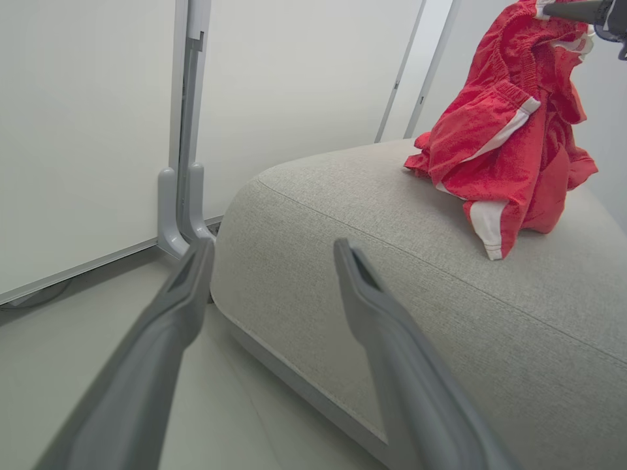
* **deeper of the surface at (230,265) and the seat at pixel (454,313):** the surface at (230,265)
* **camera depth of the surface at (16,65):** 14 in
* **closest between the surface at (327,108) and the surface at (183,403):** the surface at (183,403)
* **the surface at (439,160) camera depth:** 17 in
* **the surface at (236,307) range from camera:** 19 in
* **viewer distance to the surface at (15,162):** 16 in
